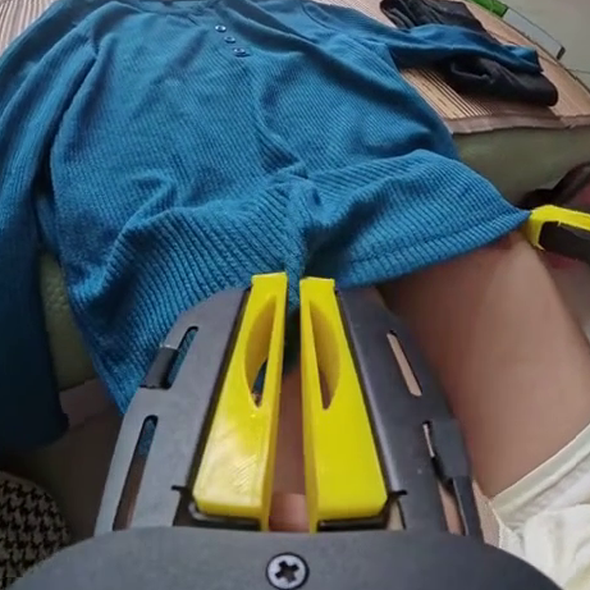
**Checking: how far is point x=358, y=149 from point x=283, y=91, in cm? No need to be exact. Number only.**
12

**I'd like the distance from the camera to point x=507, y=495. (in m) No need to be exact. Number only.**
0.23

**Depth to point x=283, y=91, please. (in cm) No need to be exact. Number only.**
39

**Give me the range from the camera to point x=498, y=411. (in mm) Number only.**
242

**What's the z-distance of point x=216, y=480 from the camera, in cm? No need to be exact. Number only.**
7

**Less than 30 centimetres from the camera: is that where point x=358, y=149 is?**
nope

